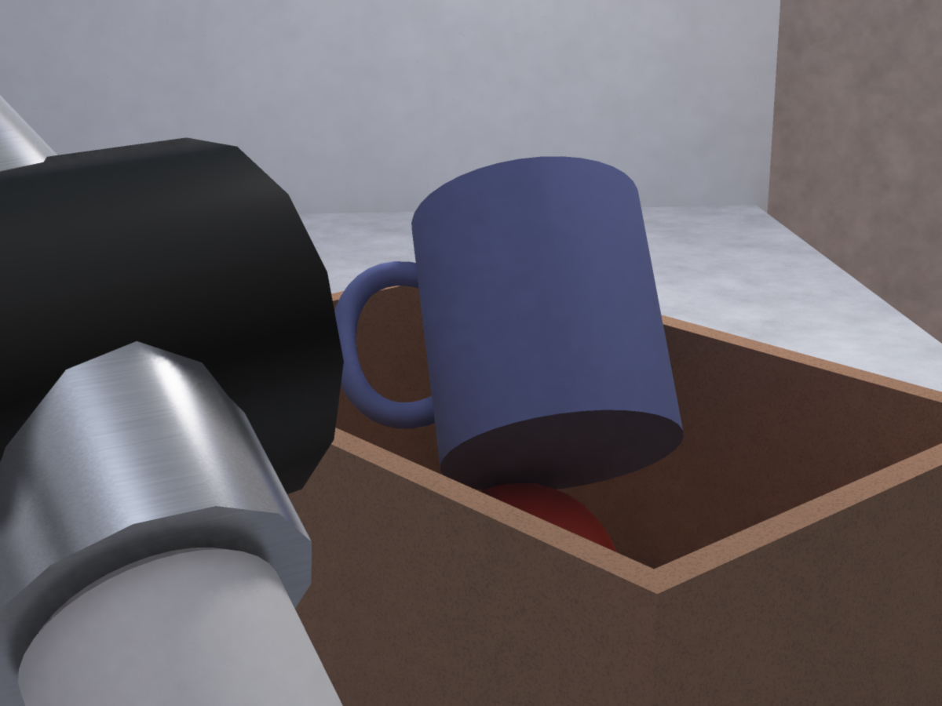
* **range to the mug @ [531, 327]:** 51 centimetres.
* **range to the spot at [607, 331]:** 51 centimetres.
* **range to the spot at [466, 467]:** 54 centimetres.
